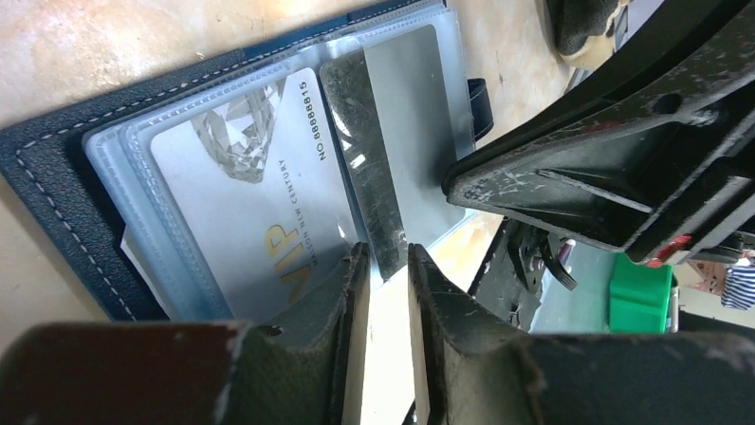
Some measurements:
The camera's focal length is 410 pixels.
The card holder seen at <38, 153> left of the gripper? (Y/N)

Y.

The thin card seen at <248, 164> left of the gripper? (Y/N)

Y.

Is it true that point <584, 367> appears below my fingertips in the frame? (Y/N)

Y.

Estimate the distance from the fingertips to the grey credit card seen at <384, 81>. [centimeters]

About 6.1 centimeters.

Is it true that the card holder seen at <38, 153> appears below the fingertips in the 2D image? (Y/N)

N.

